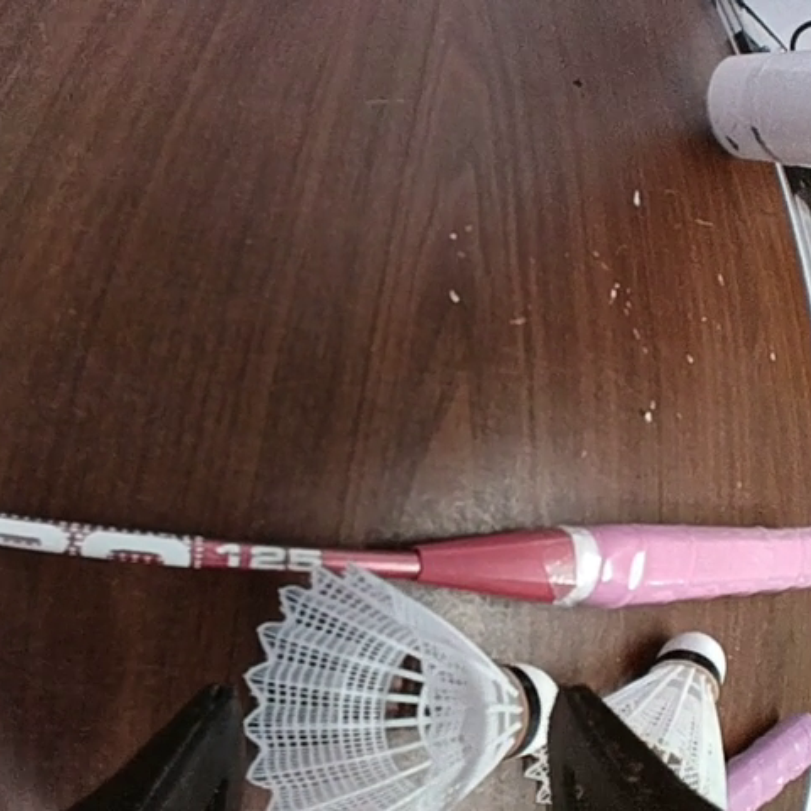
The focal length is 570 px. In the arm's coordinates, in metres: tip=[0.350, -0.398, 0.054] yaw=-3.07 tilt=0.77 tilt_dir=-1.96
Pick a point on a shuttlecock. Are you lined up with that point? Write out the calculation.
Shuttlecock: at (386, 713)
Where the gripper would land if lowered vertically: (373, 703)
Error right in the image ≈ 0.003 m
Error up in the image ≈ -0.002 m
Image right, in the arm's axes = (cos(yaw), sin(yaw)) = (cos(-3.07), sin(-3.07)) = (-0.997, -0.072)
Image up, in the arm's axes = (-sin(yaw), cos(yaw)) = (0.072, -0.997)
Move = error right × image right + error up × image up = 0.003 × (-0.997, -0.072) + (-0.002) × (0.072, -0.997) = (-0.003, 0.002) m
New position = tip + move = (0.350, -0.398) + (-0.003, 0.002) = (0.347, -0.396) m
Distance to move = √((-0.003)² + 0.002²) = 0.004 m
Lined up (within 0.02 m)? 0.004 < 0.02, so yes
